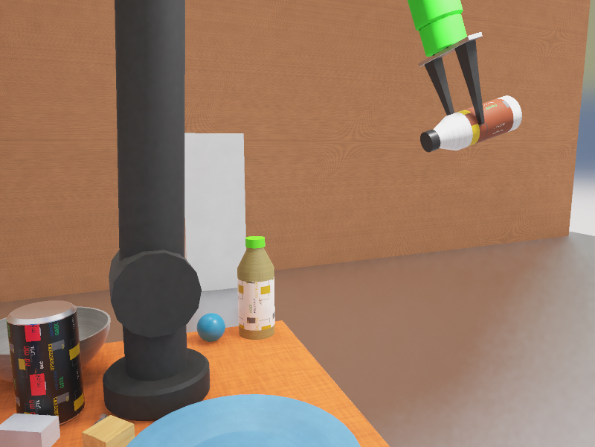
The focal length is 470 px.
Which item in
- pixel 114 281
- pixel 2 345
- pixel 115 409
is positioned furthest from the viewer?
pixel 2 345

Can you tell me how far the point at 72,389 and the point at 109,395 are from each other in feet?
0.126

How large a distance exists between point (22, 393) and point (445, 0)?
69.1 cm

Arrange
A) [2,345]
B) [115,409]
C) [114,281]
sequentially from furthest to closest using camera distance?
[2,345] > [115,409] > [114,281]

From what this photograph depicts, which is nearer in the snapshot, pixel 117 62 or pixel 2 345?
pixel 117 62

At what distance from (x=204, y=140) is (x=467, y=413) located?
6.834 ft

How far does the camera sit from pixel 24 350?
47.0 cm

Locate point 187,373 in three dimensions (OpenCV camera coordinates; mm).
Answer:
(-126, 172, 537)

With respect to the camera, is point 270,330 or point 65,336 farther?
point 270,330

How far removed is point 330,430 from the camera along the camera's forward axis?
461 mm

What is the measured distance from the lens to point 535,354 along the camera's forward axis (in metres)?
2.103

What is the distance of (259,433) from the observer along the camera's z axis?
0.476 metres

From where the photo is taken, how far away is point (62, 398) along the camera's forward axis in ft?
1.607

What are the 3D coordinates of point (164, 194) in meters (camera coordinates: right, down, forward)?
(-0.141, -0.030, 0.496)

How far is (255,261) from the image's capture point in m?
0.703

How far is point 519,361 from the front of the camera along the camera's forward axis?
203.8cm

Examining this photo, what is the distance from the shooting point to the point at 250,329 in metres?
0.714

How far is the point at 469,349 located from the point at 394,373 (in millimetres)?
455

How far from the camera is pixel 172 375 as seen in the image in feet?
1.739

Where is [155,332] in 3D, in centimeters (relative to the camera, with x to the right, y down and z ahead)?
(-15.2, 11.6, 49.7)

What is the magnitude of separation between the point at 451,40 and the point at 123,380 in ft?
1.963

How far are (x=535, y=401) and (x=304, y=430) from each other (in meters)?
1.584

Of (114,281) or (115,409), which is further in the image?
(115,409)
